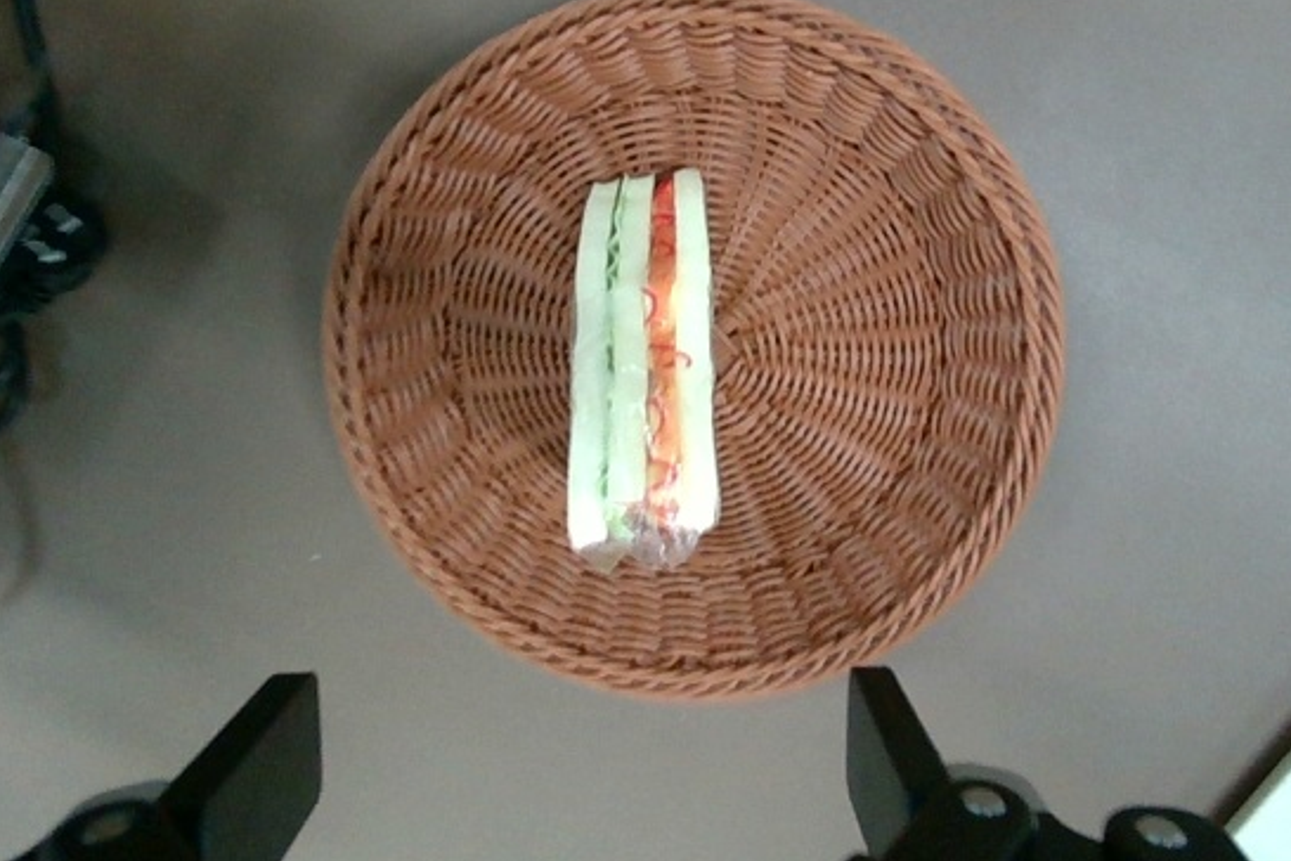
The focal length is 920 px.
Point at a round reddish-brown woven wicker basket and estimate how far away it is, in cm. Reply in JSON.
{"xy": [897, 337], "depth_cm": 39.8}
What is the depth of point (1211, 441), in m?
0.42
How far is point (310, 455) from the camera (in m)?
0.43
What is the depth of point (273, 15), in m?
0.39
